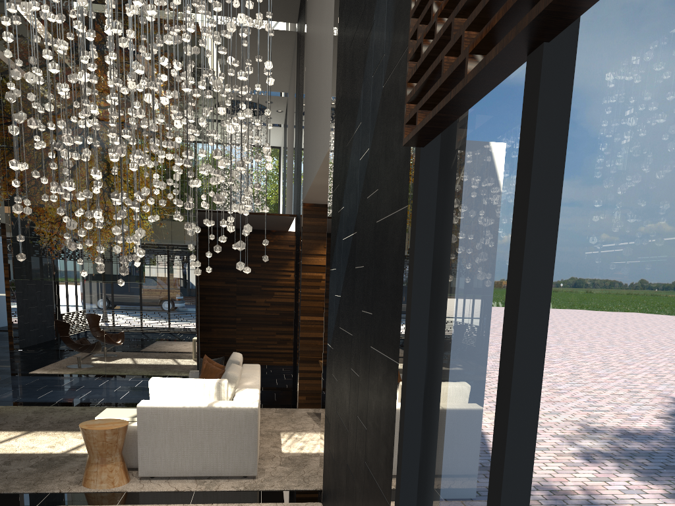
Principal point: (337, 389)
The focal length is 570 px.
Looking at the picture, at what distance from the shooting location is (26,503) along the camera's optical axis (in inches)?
173

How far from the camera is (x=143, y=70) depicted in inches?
94.0

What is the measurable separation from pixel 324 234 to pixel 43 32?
4.32m

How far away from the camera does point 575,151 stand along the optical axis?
91 centimetres

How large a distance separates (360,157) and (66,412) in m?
5.82

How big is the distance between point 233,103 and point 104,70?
184 cm

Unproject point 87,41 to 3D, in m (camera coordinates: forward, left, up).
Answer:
(7.26, 3.19, 4.45)

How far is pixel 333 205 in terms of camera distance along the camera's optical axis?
4136 millimetres

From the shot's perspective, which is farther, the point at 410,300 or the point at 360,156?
the point at 360,156

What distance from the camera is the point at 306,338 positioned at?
7.87 m

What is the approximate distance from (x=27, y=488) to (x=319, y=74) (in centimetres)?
452

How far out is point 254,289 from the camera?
11851 mm

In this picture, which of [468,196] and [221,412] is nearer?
[468,196]

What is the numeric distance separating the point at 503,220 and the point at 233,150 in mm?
8306

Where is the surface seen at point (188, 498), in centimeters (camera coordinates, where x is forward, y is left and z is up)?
(462, 121, -89)

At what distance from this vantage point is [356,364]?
3.03 m

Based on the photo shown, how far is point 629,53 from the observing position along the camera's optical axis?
774 mm

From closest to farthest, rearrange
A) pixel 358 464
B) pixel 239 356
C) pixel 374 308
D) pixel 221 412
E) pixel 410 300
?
pixel 410 300, pixel 374 308, pixel 358 464, pixel 221 412, pixel 239 356

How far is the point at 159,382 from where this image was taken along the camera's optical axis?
5.05 m

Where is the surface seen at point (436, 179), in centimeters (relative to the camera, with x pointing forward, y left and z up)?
(163, -28, 60)

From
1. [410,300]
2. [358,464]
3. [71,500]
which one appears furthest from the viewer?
[71,500]

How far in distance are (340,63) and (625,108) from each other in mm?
3572

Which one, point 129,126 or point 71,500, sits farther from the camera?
point 129,126
